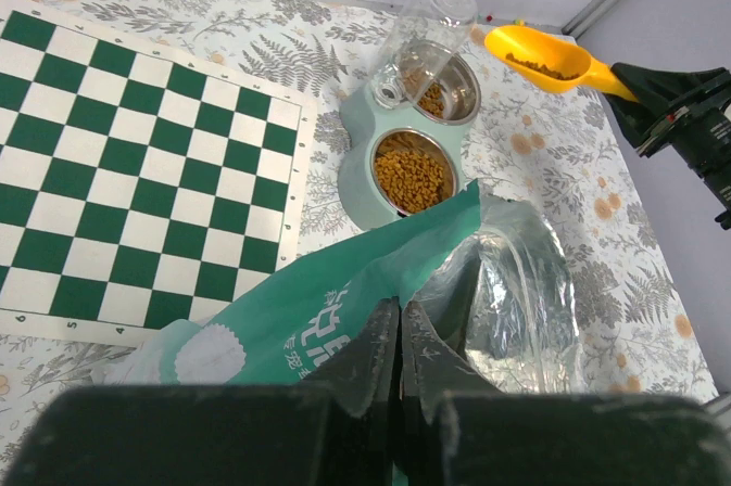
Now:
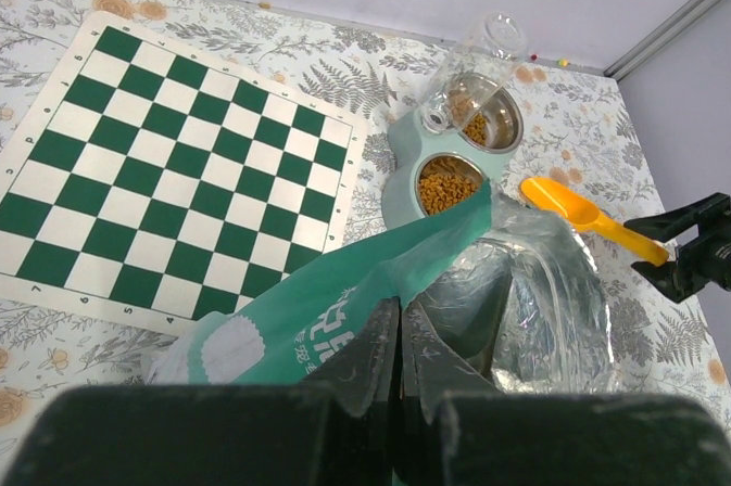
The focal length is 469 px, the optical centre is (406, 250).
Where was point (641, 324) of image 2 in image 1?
[609, 287]
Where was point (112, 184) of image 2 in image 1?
[39, 190]
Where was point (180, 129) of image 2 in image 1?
[111, 123]
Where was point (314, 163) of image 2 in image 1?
[263, 149]
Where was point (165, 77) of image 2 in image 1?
[88, 66]
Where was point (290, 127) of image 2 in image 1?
[234, 112]
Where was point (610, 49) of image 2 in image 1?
[568, 5]
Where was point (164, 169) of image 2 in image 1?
[97, 169]
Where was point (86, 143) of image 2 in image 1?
[3, 146]
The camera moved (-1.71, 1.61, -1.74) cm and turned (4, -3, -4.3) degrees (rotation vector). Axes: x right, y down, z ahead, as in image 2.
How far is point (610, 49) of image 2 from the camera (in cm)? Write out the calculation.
Same point in image 1: (568, 5)
Lens distortion: small
Corrected for the turn = (568, 5) rotated by (-4, 3, 4.3) degrees = (607, 54)
Shift in y = 54 − 49 = 5 px, too small to triangulate
Depth ≈ 90.1 cm
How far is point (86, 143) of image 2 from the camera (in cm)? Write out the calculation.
Same point in image 1: (3, 146)
Lens distortion: small
Corrected for the turn = (3, 146) rotated by (-4, 3, 4.3) degrees = (56, 156)
Shift in x = 56 − 86 = -30 px
Pixels from centre = 56 − 406 = -350 px
Depth = (focal length × move right − pixels from centre × move ahead) / shift = (469 × (-1.71) − (-350) × (-1.74)) / (-30) = (-801.99 − 609) / (-30) = -1410.99 / (-30) = 47.0 cm
